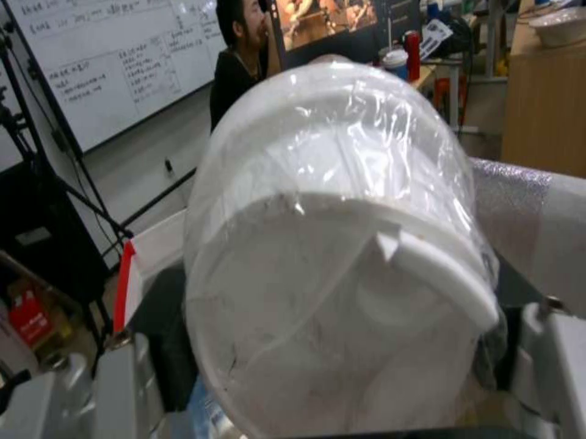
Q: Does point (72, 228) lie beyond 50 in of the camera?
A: yes
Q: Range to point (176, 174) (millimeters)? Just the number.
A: 2670
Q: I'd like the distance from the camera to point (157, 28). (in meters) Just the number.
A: 2.128
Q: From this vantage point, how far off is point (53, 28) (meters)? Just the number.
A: 1.710
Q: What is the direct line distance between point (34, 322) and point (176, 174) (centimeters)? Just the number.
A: 129.8
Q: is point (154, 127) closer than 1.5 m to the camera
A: no
